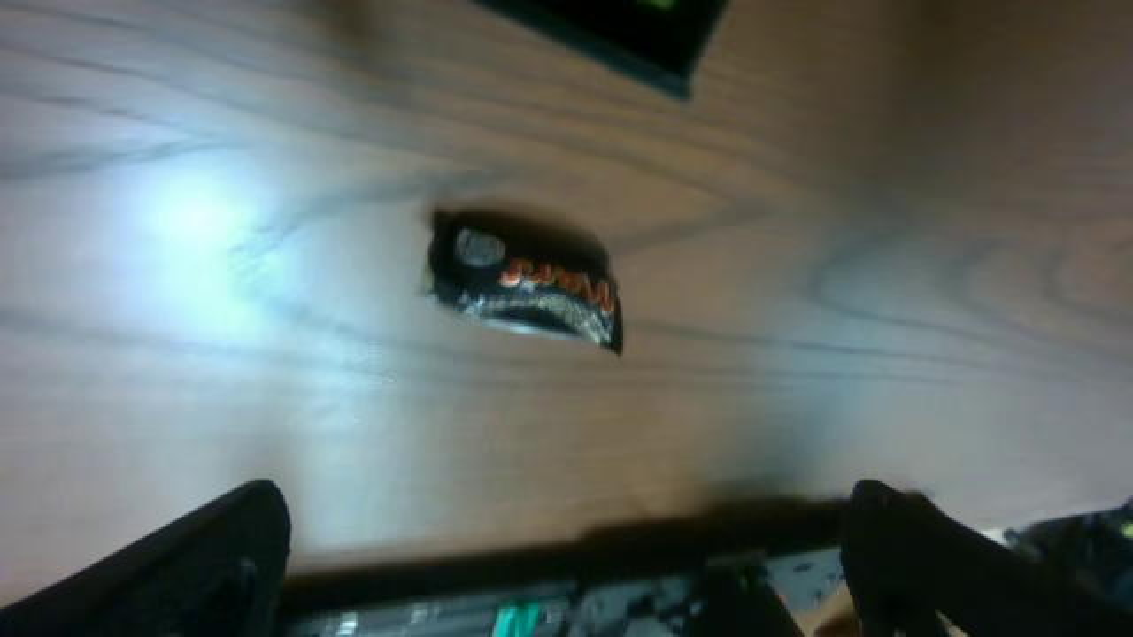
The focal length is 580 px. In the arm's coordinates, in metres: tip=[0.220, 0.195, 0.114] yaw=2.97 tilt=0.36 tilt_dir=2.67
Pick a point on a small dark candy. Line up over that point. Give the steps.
Small dark candy: at (521, 271)
Where the gripper would land: (448, 262)
Gap right in the image ≈ 0.024 m
Gap up in the image ≈ -0.007 m
Image right, in the arm's axes = (cos(yaw), sin(yaw)) = (cos(2.97), sin(2.97)) = (-0.985, 0.171)
Image up, in the arm's axes = (-sin(yaw), cos(yaw)) = (-0.171, -0.985)
Move = gap right × image right + gap up × image up = 0.024 × (-0.985, 0.171) + (-0.007) × (-0.171, -0.985) = (-0.022, 0.011) m
New position = tip + move = (0.220, 0.195) + (-0.022, 0.011) = (0.198, 0.206) m
Length of the move = √((-0.022)² + 0.011²) = 0.025 m
Already lined up (within 0.02 m)? 0.025 ≥ 0.02, so no
